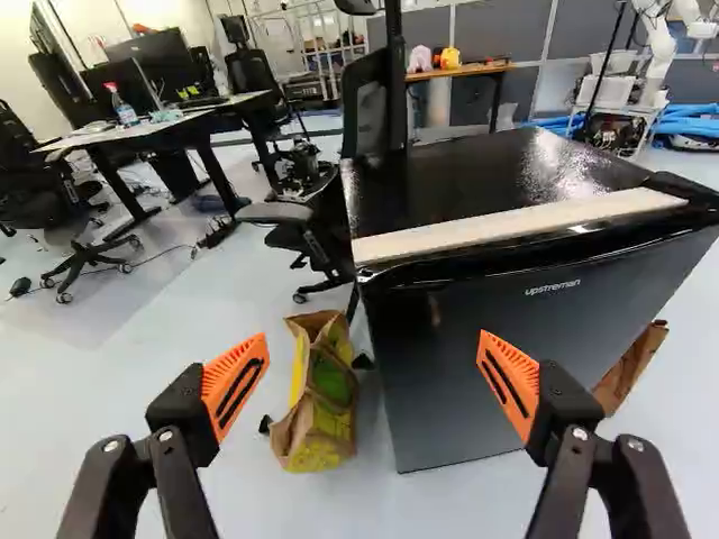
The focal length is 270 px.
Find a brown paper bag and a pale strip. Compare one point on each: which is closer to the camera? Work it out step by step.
Brown paper bag: pixel (618, 382), depth ≈ 78.5 cm
Pale strip: pixel (483, 229), depth ≈ 32.1 cm
Compare the depths: 32.1 < 78.5
Closer to the camera: pale strip
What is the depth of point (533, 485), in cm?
72.7
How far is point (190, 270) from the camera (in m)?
1.73
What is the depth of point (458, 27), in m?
2.34
